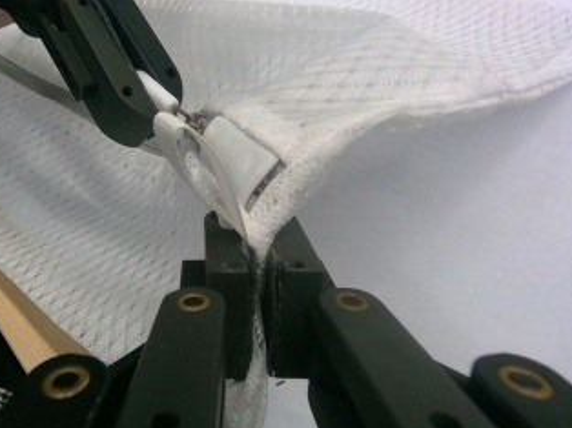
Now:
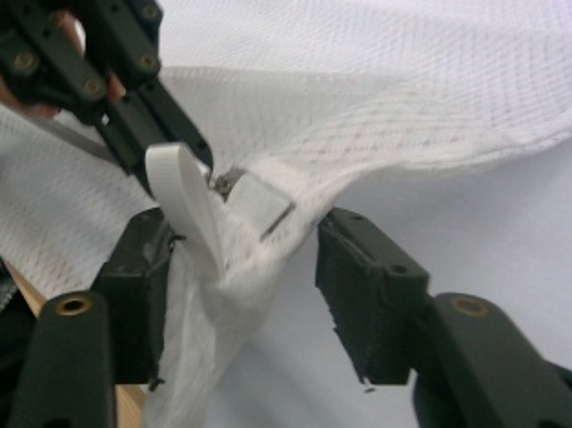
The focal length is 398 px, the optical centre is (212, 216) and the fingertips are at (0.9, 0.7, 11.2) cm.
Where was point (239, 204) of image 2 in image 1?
[217, 154]
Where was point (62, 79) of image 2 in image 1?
out of view
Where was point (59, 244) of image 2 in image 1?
out of view
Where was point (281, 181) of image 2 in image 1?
[266, 130]
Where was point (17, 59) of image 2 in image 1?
out of view
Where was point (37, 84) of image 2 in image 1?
out of view
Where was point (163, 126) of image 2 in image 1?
[128, 46]
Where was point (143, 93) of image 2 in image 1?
out of view
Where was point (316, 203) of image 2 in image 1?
[310, 162]
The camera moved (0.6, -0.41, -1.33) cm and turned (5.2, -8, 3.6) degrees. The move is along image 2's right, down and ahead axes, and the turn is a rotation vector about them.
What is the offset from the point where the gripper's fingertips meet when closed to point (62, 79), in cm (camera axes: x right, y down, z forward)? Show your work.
Match in image 1: out of view, so can't triangulate
Estimated depth: about 13.6 cm
Right of the camera = (x - centre x) * depth / focal length = (62 - 212) * 13.6 / 398 = -5.1 cm
Down from the camera = (y - centre y) * depth / focal length = (79 - 216) * 13.6 / 398 = -4.7 cm
Offset = (right, down, depth) - fingertips = (-5.1, -4.7, 13.6) - (0.9, 0.7, 11.2) = (-6.0, -5.4, 2.4) cm
Between the fingers? no
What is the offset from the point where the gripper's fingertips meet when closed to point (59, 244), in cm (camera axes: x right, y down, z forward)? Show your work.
Match in image 1: out of view, so can't triangulate
Estimated depth: about 22.8 cm
Right of the camera = (x - centre x) * depth / focal length = (59 - 212) * 22.8 / 398 = -8.8 cm
Down from the camera = (y - centre y) * depth / focal length = (244 - 216) * 22.8 / 398 = 1.6 cm
Offset = (right, down, depth) - fingertips = (-8.8, 1.6, 22.8) - (0.9, 0.7, 11.2) = (-9.7, 0.9, 11.6) cm
Between the fingers? no
